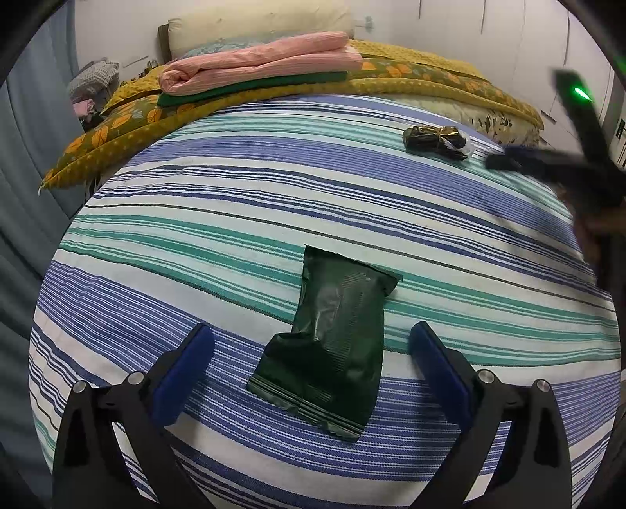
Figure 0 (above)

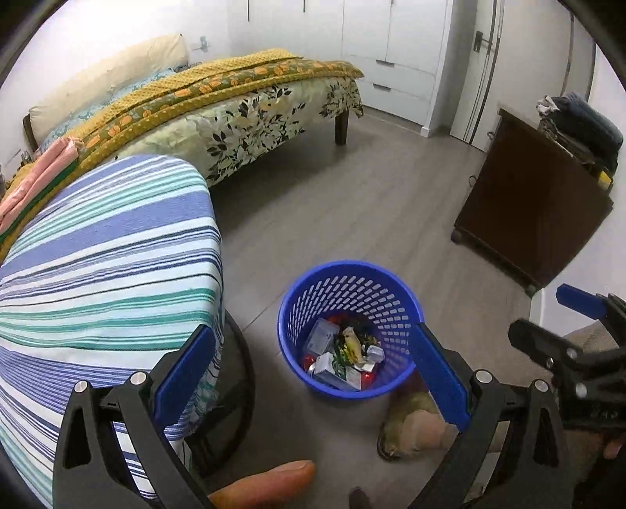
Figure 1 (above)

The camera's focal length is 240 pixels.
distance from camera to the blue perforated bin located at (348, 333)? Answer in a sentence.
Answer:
The camera is separated from the blue perforated bin located at (348, 333) by 0.53 meters.
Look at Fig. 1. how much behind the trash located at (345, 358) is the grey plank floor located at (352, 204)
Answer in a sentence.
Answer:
The distance from the camera to the grey plank floor located at (352, 204) exceeds that to the trash located at (345, 358) by 0.46 meters.
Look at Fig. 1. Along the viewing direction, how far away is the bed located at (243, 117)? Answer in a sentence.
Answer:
Along the camera's viewing axis, the bed located at (243, 117) is 0.66 meters out.
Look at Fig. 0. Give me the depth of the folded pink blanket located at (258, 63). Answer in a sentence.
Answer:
From the lens, the folded pink blanket located at (258, 63) is about 0.27 meters away.
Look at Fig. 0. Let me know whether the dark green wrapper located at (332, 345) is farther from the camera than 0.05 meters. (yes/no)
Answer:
Yes
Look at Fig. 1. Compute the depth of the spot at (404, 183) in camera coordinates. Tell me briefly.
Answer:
The scene depth at the spot at (404, 183) is 1.08 meters.
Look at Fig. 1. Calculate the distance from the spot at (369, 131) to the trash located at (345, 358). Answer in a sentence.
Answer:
The Euclidean distance from the spot at (369, 131) to the trash located at (345, 358) measures 1.49 meters.
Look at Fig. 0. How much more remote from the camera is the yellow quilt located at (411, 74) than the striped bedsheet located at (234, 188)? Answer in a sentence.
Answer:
Behind the striped bedsheet located at (234, 188), at a greater camera distance, sits the yellow quilt located at (411, 74), by 0.21 meters.
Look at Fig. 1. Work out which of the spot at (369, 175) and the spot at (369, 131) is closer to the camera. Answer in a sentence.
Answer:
The nearer to the camera, of the spot at (369, 175) and the spot at (369, 131), is the spot at (369, 175).
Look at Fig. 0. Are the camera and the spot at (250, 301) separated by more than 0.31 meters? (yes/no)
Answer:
No
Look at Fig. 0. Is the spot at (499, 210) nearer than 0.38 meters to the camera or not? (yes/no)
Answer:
Yes
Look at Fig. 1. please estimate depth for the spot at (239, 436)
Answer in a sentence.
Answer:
The distance between the lens and the spot at (239, 436) is 0.46 meters.
